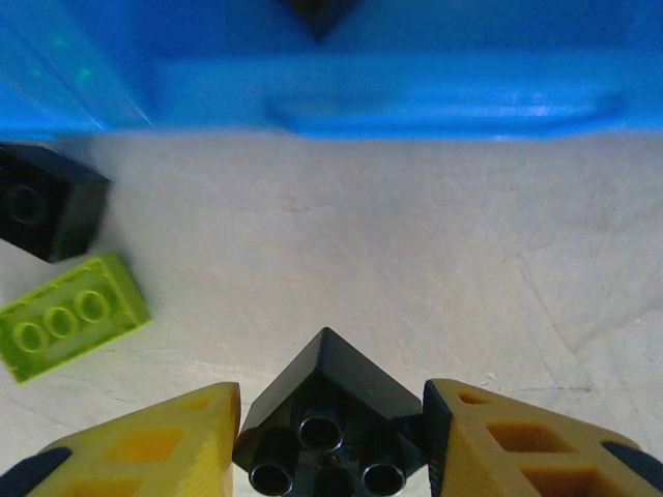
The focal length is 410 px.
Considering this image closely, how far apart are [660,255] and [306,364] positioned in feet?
0.428

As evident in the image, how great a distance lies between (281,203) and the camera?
0.151 meters

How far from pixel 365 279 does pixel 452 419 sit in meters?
0.084

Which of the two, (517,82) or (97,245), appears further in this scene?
(97,245)

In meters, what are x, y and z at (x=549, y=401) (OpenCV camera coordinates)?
(0.085, 0.057, 0.153)

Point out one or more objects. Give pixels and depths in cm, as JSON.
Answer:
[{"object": "lime-green lego", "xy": [67, 316], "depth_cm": 15.9}, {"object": "black lego", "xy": [329, 399], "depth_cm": 8.3}]

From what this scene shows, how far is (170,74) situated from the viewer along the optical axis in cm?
9.1

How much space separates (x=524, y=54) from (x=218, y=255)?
0.127 m

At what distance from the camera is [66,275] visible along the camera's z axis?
0.504 ft

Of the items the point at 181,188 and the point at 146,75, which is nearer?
the point at 146,75

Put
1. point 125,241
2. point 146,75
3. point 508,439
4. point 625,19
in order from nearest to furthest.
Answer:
point 508,439 < point 146,75 < point 625,19 < point 125,241

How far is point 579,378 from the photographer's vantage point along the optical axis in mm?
150

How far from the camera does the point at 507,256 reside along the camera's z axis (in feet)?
0.474

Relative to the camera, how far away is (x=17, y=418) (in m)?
0.187

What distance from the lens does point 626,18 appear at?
0.122 meters

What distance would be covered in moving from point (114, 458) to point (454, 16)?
0.145m

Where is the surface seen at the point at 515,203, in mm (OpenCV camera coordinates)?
(66, -16, 141)

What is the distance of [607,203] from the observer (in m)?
0.137
